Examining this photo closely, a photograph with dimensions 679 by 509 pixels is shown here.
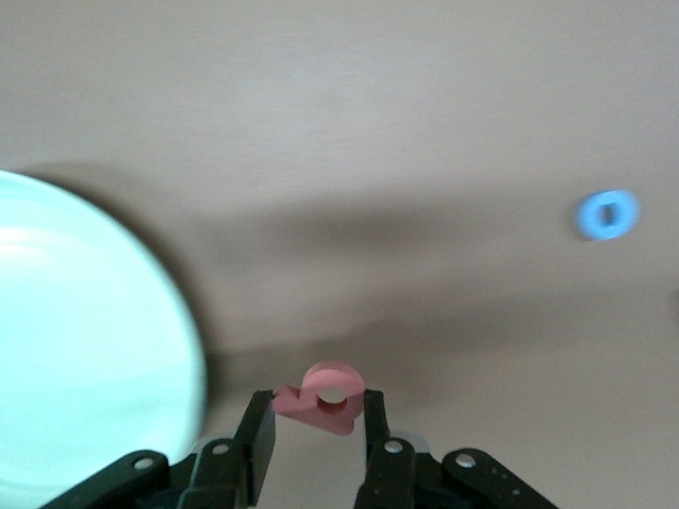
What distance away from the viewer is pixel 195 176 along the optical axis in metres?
0.207

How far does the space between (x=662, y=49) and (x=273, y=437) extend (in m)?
0.248

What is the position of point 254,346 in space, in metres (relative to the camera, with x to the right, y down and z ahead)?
(-0.049, 0.048, 0.225)

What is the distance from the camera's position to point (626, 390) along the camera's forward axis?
230 mm

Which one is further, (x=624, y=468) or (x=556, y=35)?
(x=624, y=468)

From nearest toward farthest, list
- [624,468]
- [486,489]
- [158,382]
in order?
[486,489] → [158,382] → [624,468]

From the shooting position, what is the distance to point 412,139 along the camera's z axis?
203 millimetres

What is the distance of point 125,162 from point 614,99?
0.243 meters

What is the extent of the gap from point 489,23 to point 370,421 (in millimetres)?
184

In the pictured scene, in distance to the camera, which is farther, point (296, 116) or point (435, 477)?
point (296, 116)

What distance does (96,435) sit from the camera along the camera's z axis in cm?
23.0

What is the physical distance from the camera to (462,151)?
0.204 m

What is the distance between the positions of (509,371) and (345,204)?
0.130 metres

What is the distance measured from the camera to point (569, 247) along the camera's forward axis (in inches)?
8.41

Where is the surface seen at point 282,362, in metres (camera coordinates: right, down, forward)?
(-0.033, 0.057, 0.227)

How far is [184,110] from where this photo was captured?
0.200m

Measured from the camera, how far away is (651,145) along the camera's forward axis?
0.665 ft
